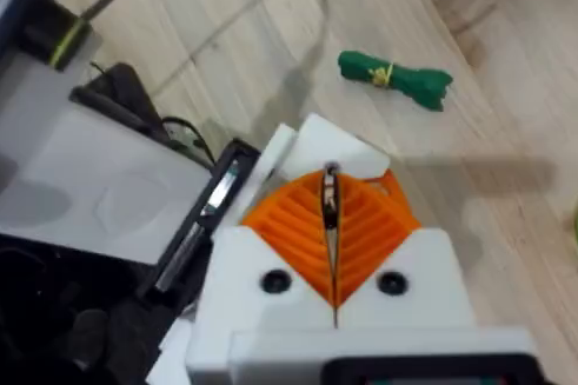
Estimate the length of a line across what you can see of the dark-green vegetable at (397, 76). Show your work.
Physical size ≈ 9.9 cm
Edge pixels: (338, 57), (447, 93)
Apparent size = √((447 − 338)² + (93 − 57)²) = 115 px
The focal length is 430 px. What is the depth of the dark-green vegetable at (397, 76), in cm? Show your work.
Distance from the camera = focal length × physical size ÷ apparent size = 430 × 9.9 ÷ 115 = 37.0 cm
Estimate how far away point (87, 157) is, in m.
0.182
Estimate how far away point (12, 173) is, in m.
0.165
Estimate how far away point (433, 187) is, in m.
0.393
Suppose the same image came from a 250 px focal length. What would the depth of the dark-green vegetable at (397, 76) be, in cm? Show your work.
Distance from the camera = focal length × physical size ÷ apparent size = 250 × 9.9 ÷ 115 = 21.5 cm
